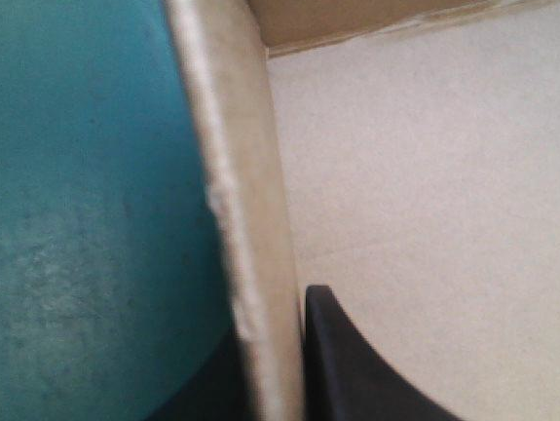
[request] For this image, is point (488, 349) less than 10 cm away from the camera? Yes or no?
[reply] no
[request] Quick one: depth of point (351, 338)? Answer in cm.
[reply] approximately 9.0 cm
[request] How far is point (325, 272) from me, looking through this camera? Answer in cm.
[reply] approximately 15.4 cm
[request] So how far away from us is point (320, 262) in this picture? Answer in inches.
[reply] approximately 6.1 in
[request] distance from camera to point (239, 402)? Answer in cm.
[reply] approximately 7.1 cm
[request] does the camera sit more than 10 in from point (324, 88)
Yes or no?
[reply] no
